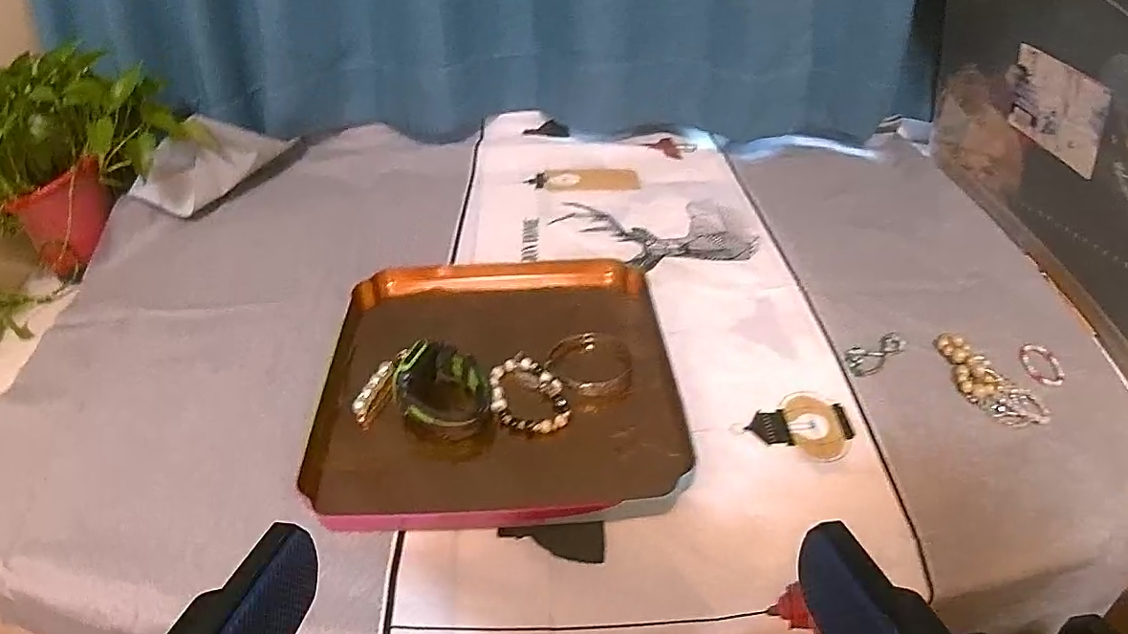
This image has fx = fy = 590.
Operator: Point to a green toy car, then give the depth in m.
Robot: I don't see a green toy car.
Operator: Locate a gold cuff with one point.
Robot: (594, 363)
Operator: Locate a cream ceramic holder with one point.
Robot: I can't find the cream ceramic holder in this picture.
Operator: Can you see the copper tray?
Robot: Yes
